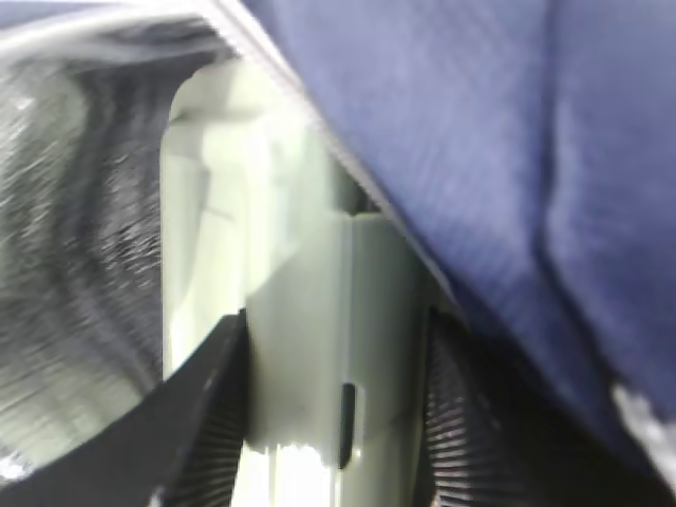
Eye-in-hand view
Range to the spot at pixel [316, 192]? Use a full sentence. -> The spot at pixel [316, 192] has a depth from the camera of 94 millimeters.
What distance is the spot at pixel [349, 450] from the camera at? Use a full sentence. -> From the lens, the spot at pixel [349, 450] is about 97 millimeters away.
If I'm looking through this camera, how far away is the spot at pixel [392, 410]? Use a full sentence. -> The range from the camera to the spot at pixel [392, 410] is 99 millimeters.
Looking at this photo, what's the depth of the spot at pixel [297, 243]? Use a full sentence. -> From the lens, the spot at pixel [297, 243] is about 96 millimeters away.
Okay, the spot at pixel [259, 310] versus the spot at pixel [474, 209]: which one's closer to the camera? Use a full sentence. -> Between the spot at pixel [259, 310] and the spot at pixel [474, 209], the lens is nearest to the spot at pixel [474, 209].
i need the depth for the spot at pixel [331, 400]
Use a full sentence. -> In this image, the depth of the spot at pixel [331, 400] is roughly 96 millimeters.
